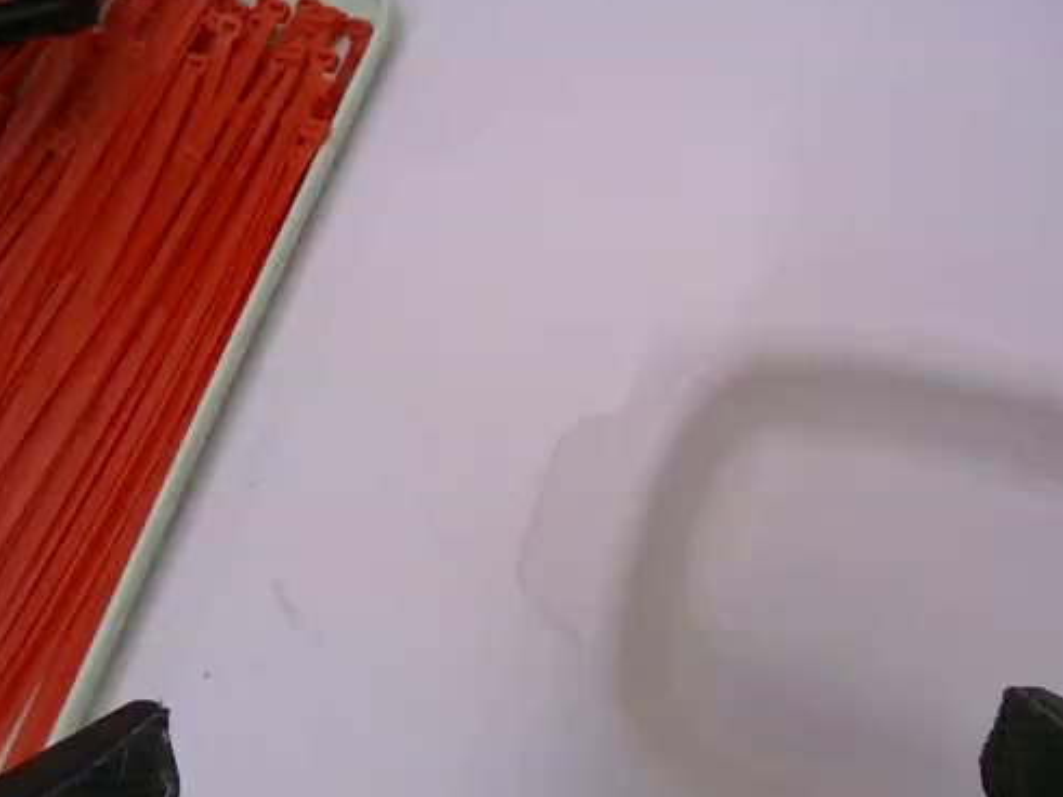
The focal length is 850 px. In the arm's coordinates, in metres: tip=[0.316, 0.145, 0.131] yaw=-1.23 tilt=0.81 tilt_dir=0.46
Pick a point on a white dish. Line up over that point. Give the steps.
White dish: at (869, 542)
Spot straight below the gripper: (650, 743)
Gap right in the image ≈ 0.067 m
Gap up in the image ≈ 0.058 m
Image right, in the arm's axes = (cos(yaw), sin(yaw)) = (cos(-1.23), sin(-1.23)) = (0.334, -0.942)
Image up, in the arm's axes = (-sin(yaw), cos(yaw)) = (0.942, 0.334)
Move = gap right × image right + gap up × image up = 0.067 × (0.334, -0.942) + 0.058 × (0.942, 0.334) = (0.077, -0.044) m
Goal = tip + move = (0.316, 0.145) + (0.077, -0.044) = (0.393, 0.101) m
Distance to move = √(0.077² + (-0.044)²) = 0.089 m
Lined up already (within 0.02 m)? 0.089 ≥ 0.02, so no
